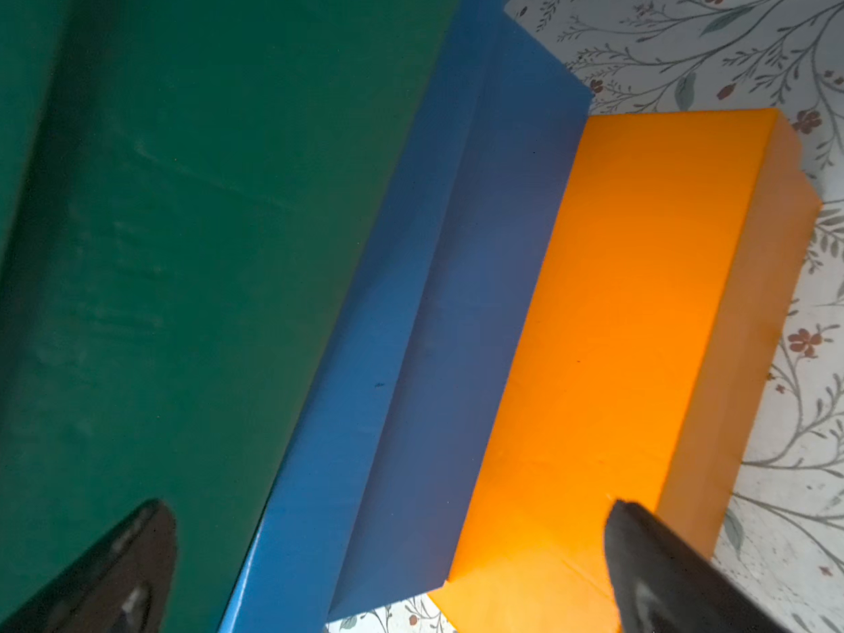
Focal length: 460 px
How far is it, along the gripper's heading, from the fingertips to the orange box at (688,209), in cm? A rough figure will do. Number only.
11

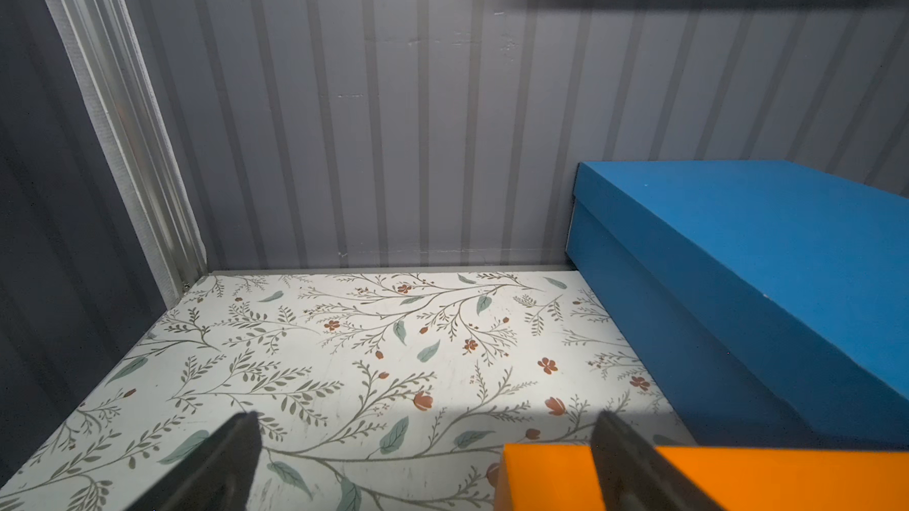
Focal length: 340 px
How far is it, along the gripper's heading, from the fingertips to the blue shoebox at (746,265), in cm? A rough figure will do. Number only.
13

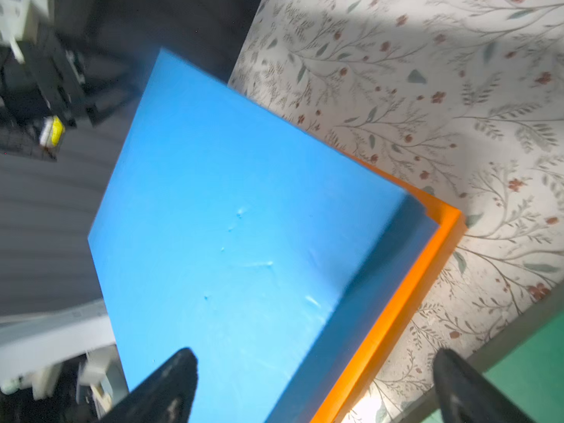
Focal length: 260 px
How far is it, along the gripper's heading, from the fingertips to the orange shoebox, in cm? A rough figure will do. Number only.
9

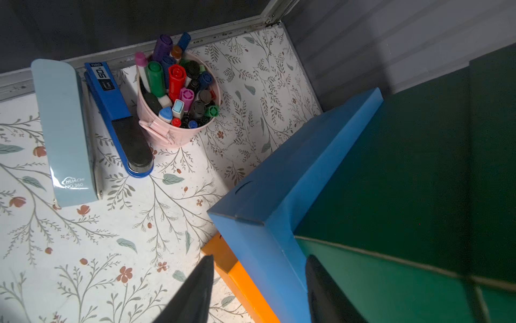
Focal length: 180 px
How far is it, along the gripper's heading, from the fingertips to the orange box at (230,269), in cm? A rough figure will do. Number only.
8

